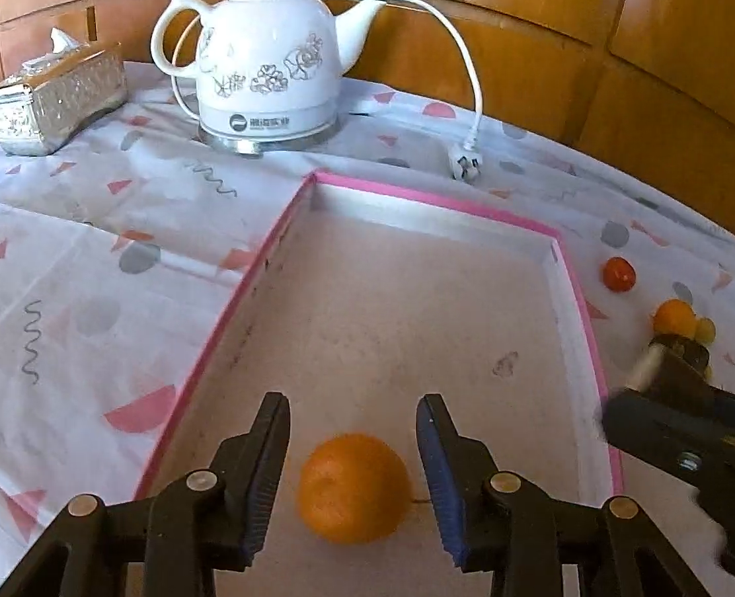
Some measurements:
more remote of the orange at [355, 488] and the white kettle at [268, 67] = The white kettle.
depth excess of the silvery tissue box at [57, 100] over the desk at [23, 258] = 0.10 m.
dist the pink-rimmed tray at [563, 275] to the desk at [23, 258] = 0.39 m.
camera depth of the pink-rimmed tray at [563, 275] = 0.24 m.
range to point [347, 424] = 0.18 m.
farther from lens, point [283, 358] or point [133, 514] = Point [283, 358].
